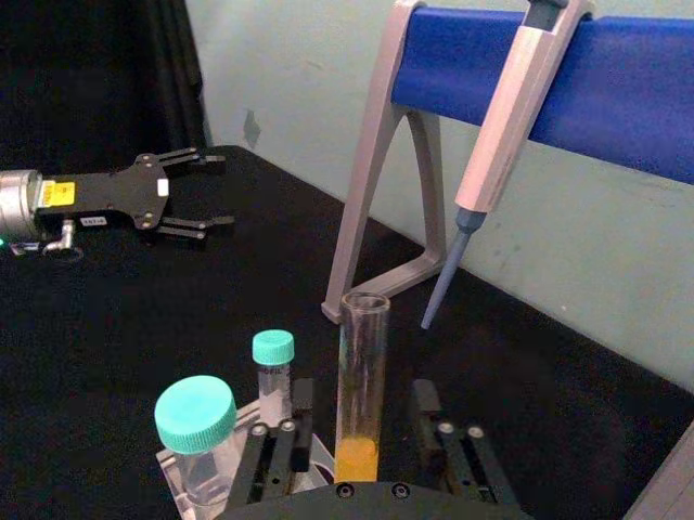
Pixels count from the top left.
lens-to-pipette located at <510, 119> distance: 23.2 cm
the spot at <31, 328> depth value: 39.8 cm
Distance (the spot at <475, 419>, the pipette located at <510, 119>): 22.1 cm
